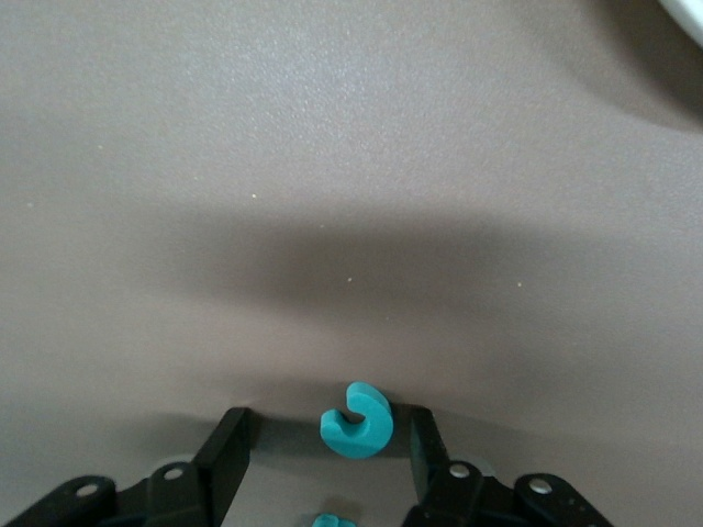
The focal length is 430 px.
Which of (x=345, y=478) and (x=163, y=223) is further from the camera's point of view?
(x=345, y=478)

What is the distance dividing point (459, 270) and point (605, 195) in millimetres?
51

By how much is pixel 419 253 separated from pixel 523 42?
6.9 centimetres

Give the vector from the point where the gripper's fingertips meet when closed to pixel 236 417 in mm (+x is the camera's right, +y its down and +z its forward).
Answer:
(-31, -10, -17)

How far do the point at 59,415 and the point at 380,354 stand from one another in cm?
11.7

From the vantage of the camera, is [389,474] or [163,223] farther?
[389,474]

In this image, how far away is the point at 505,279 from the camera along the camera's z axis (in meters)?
0.139

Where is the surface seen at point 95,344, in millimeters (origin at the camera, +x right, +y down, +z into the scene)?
(-89, 26, 145)

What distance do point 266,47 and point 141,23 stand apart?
0.121 ft

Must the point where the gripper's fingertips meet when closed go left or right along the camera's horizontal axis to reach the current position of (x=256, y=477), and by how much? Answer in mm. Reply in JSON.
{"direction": "left", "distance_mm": 26}

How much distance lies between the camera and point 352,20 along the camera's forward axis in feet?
0.402

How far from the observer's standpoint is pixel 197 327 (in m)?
0.144

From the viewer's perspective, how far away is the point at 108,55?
0.410ft

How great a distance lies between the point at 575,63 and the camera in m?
0.125

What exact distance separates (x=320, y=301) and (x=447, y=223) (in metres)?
0.048

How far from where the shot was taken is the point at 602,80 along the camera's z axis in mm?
126

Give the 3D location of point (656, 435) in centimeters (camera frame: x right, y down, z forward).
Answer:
(10.8, 6.0, 15.2)

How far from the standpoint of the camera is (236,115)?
0.422 feet

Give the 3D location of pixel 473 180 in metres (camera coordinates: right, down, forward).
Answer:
(0.037, -0.027, 0.132)

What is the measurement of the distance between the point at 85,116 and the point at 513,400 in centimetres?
16.8

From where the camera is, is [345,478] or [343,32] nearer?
[343,32]

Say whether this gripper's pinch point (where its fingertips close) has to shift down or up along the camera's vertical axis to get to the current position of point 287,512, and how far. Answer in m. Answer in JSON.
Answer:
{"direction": "down", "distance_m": 0.030}

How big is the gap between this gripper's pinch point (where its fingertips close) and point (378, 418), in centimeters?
3.0

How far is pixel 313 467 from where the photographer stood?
15.5 cm

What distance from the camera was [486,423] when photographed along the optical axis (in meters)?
0.151
